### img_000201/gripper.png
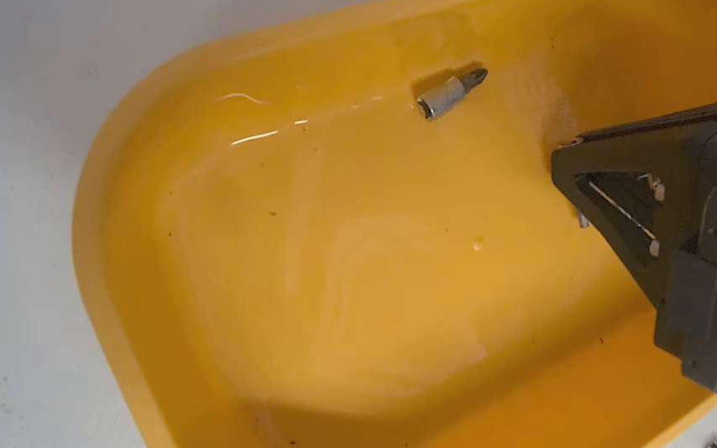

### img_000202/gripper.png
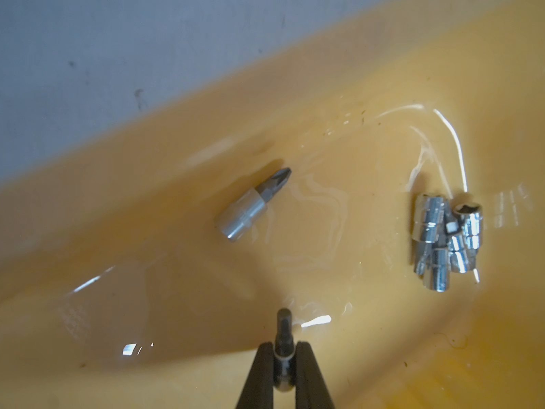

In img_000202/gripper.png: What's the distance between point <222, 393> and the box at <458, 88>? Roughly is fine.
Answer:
Approximately 173 mm.
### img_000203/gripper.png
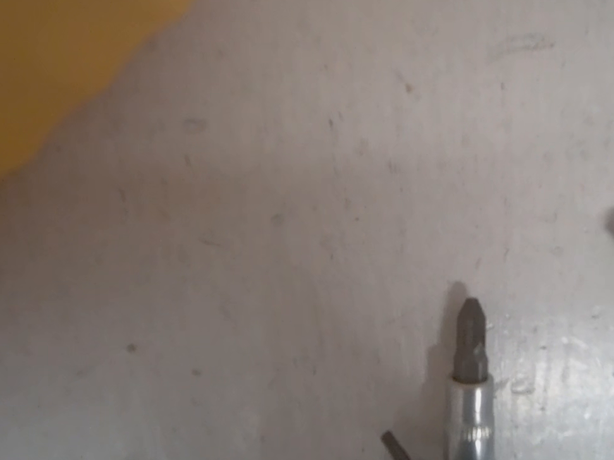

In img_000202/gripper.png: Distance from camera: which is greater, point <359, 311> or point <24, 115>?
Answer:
Point <359, 311>.
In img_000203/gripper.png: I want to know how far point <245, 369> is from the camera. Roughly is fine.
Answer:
Approximately 91 mm.
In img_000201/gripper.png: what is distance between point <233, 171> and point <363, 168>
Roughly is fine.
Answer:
Approximately 49 mm.
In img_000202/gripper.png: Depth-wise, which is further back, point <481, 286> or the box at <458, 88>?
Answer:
Point <481, 286>.
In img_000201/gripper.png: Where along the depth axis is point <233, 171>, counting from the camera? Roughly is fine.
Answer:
Approximately 216 mm.
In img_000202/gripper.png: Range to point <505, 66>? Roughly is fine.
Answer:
Approximately 102 mm.
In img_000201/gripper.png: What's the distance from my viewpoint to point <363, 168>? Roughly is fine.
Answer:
Approximately 231 mm.
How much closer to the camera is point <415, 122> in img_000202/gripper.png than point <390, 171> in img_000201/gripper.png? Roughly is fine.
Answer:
123 mm.
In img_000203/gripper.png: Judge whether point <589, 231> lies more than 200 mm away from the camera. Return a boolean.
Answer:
False
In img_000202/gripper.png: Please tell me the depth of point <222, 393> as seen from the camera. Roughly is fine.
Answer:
Approximately 104 mm.
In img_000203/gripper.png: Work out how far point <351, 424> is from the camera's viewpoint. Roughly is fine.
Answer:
Approximately 90 mm.
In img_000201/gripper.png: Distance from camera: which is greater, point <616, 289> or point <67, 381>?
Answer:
Point <616, 289>.
